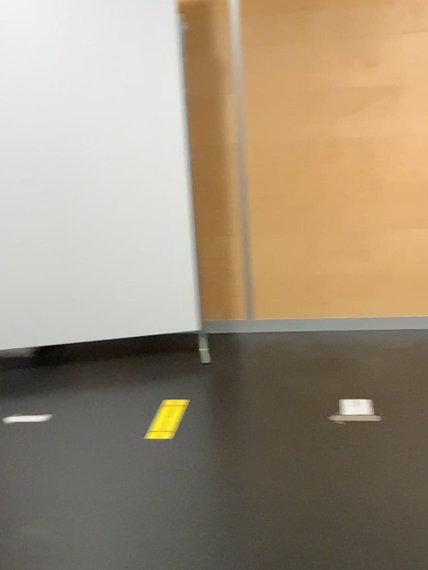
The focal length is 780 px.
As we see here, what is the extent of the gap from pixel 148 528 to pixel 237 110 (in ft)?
7.84

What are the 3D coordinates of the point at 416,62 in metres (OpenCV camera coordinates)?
(1.03, -1.12, 3.98)

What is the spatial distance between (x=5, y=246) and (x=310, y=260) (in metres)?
1.63

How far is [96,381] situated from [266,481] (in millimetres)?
1307

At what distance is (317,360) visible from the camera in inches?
156

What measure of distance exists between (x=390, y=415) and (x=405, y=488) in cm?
61

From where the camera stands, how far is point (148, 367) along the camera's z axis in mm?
4018

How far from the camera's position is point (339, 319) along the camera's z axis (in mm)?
4403

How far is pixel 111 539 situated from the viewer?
8.27 ft

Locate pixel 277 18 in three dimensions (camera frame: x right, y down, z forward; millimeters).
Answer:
(322, -1355, 4029)

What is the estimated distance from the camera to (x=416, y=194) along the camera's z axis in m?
4.16

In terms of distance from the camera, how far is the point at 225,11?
405cm

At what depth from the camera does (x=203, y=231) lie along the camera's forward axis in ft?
14.3

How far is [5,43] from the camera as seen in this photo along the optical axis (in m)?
3.66

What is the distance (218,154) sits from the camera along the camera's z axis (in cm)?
426

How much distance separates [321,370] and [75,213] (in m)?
1.45

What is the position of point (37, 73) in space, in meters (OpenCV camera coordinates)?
(-0.82, -0.99, 3.73)
